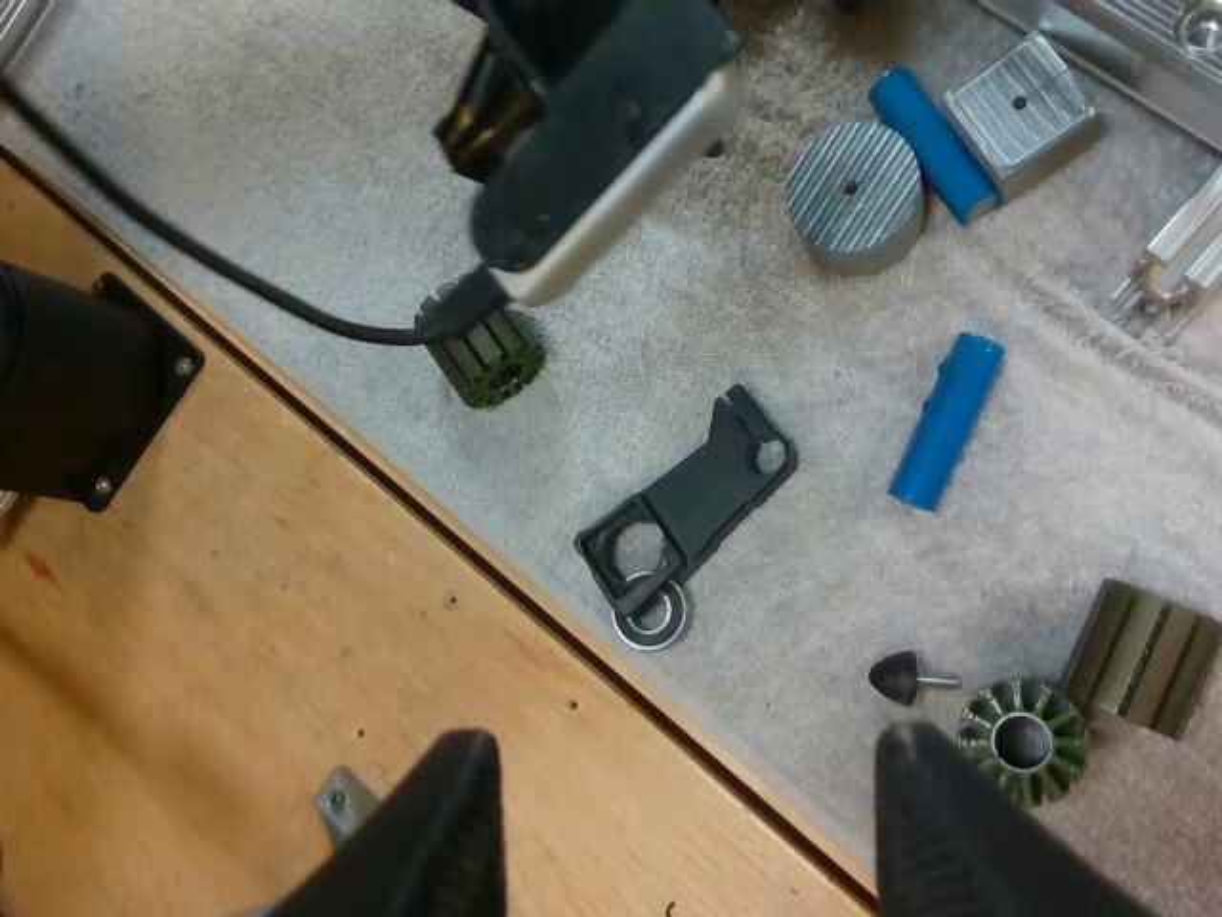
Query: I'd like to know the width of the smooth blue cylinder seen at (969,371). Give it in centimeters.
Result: 1.9 cm.
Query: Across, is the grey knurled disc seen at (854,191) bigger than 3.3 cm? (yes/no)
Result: Yes.
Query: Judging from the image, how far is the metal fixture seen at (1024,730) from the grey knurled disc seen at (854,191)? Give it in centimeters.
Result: 19.8 cm.
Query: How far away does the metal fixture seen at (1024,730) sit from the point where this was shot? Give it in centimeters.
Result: 37.5 cm.
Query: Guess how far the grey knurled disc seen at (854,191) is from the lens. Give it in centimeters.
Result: 42.8 cm.
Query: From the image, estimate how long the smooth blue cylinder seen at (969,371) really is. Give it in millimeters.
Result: 65 mm.
